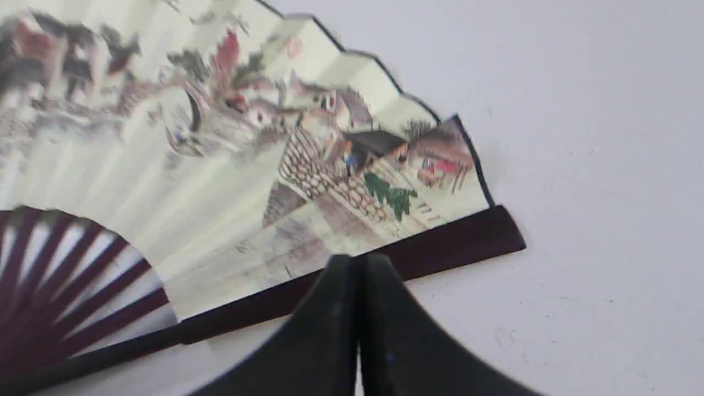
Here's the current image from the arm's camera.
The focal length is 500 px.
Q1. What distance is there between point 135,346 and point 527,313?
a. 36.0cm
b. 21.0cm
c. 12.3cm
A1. b.

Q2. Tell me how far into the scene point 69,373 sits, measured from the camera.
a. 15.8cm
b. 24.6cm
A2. b.

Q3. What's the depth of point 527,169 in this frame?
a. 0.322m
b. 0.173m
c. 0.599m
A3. a.

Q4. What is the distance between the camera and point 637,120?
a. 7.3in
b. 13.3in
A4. b.

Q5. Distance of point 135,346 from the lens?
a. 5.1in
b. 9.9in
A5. b.

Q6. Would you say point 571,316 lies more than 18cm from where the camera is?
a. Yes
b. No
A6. a.

